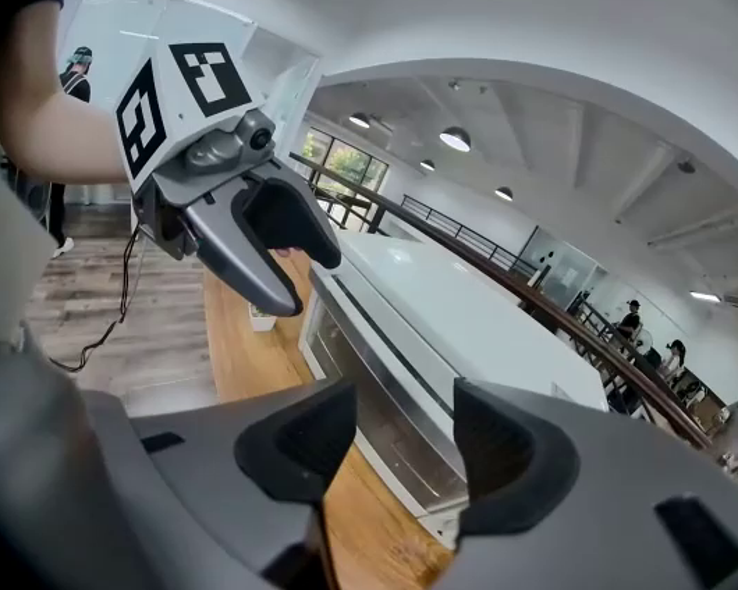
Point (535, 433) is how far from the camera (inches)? 1.5
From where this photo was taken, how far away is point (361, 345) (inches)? 6.8
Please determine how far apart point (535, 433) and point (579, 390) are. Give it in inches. 9.0
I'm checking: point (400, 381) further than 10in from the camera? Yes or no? no
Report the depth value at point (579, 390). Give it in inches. 6.0
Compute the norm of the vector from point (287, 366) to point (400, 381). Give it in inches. 12.1
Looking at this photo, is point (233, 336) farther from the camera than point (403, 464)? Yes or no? yes
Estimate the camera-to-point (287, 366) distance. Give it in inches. 15.2
